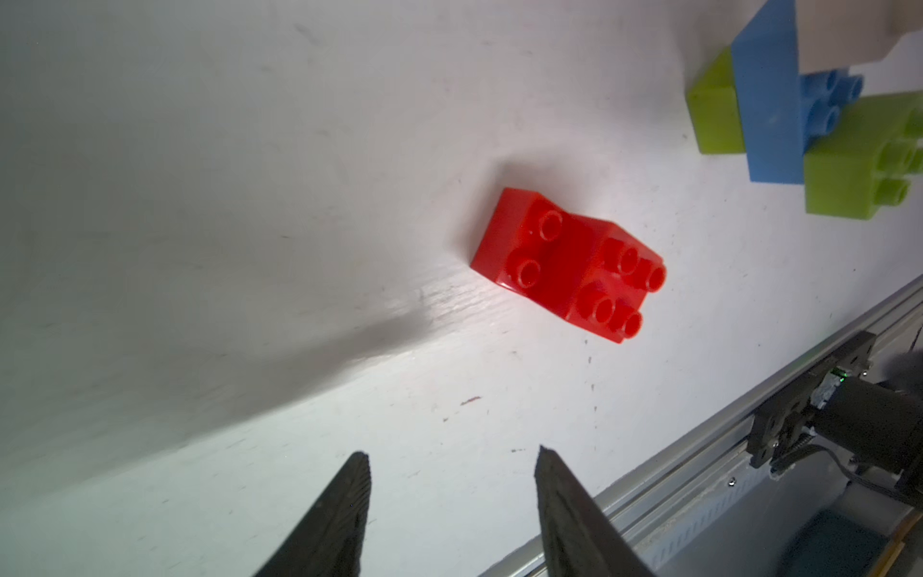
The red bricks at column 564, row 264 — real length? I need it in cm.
6.1 cm
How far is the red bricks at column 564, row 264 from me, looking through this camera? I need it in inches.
4.2 in
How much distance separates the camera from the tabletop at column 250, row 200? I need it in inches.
3.5 in
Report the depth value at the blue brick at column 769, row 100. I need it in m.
0.120 m
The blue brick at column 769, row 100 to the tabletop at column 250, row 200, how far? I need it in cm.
18.1 cm
